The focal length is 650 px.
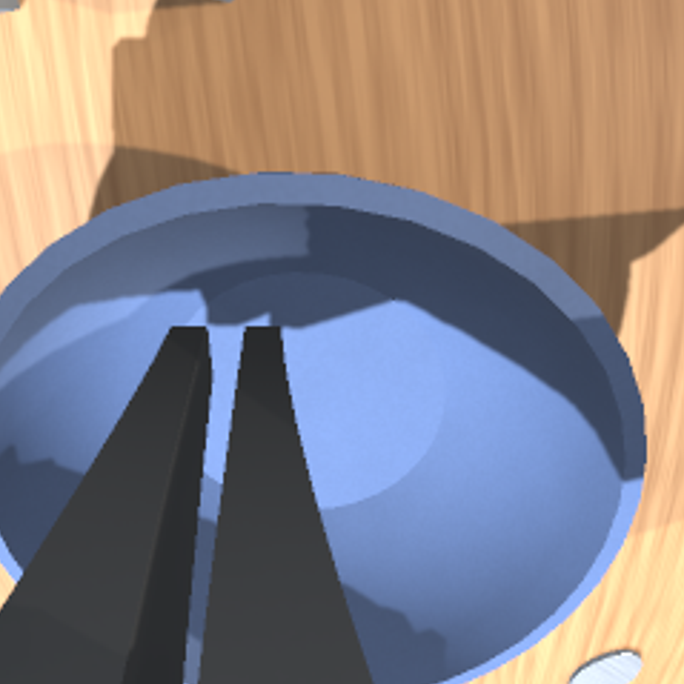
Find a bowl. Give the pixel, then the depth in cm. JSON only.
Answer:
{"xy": [390, 387], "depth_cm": 10.4}

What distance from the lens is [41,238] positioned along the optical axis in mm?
96

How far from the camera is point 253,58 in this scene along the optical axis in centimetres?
8.4

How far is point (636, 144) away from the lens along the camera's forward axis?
9.1cm

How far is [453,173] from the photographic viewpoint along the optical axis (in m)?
0.093

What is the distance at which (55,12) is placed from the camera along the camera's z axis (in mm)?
80

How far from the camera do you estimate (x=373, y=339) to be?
0.329 ft

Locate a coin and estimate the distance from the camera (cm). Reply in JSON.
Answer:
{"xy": [605, 673], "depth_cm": 15.0}
